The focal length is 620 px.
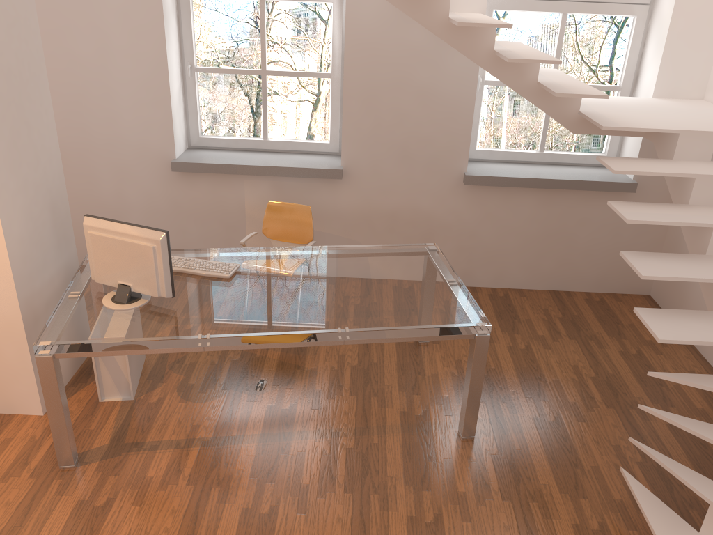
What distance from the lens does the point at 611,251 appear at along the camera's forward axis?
5.11m

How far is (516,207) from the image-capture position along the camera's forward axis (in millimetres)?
4970

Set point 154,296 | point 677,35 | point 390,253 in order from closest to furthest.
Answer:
point 154,296 < point 390,253 < point 677,35

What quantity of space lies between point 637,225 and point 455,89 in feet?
6.17

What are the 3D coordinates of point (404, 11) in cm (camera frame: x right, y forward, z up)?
(29, 375, 155)

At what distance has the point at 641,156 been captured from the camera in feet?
15.7

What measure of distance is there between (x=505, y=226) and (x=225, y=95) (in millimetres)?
3480

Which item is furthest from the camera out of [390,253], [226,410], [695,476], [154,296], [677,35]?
[677,35]

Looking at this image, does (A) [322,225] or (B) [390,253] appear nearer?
(B) [390,253]

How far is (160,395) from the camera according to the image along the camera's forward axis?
377 cm

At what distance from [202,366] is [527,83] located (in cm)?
278

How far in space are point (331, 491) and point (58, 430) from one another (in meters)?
1.40

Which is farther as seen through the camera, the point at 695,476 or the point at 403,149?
the point at 403,149

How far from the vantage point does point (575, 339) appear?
4.56m

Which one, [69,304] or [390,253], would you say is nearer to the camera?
[69,304]

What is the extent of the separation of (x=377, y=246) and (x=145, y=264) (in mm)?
1537

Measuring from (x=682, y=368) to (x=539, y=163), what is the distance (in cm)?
195

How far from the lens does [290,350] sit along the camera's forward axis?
4.28m

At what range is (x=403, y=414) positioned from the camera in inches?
145

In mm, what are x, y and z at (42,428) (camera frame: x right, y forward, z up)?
(-1757, 3458, -903)

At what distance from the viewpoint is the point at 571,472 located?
331 cm

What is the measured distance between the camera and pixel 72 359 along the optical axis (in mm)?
3885

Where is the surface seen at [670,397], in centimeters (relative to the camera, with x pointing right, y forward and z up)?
(201, 396, -83)
